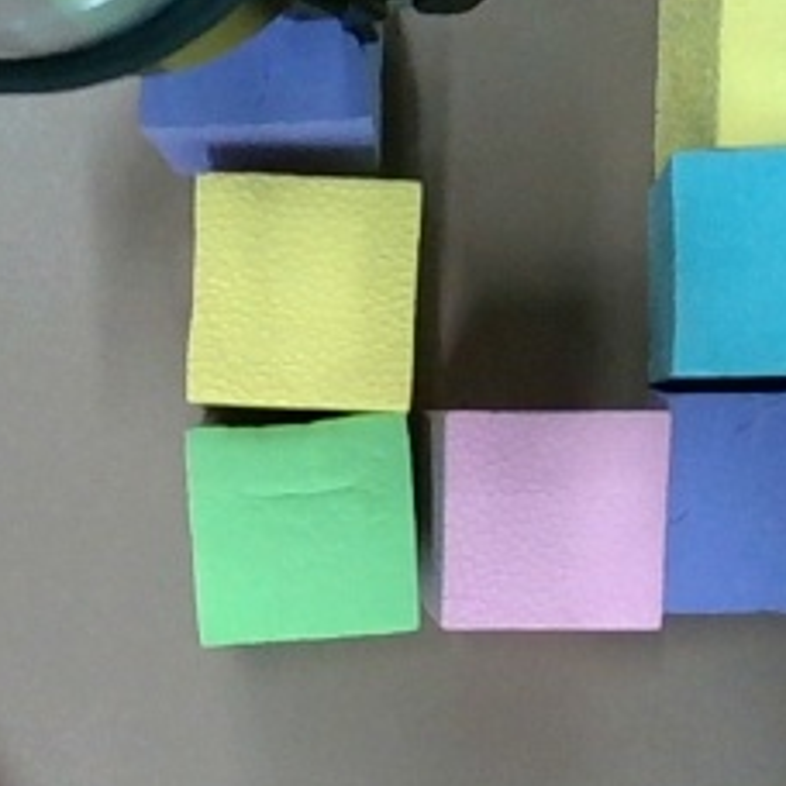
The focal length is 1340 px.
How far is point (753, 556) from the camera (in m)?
0.36
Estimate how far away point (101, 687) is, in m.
0.43
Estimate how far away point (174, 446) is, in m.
0.42
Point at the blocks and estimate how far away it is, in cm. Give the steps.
Pixel: (308, 287)
Edge pixels: (299, 407), (309, 176)
Span in pixels = √((309 - 299)² + (407 - 176)²) = 231 px
True span ≈ 6.0 cm
Depth = focal length · true span / span in pixels = 1340 · 6.0 / 231 = 34.8 cm
